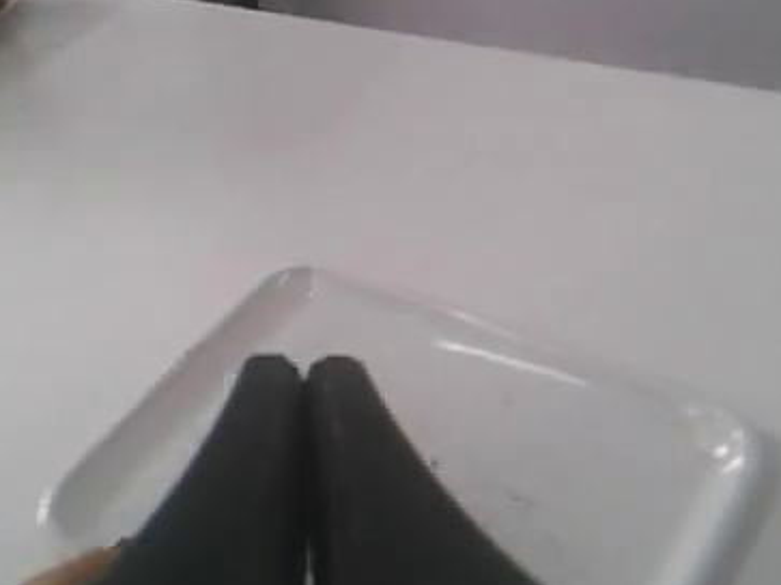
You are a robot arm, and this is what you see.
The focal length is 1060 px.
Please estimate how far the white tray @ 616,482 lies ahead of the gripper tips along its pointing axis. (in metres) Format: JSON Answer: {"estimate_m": 0.250}
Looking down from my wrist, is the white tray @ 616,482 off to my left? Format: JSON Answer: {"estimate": false}
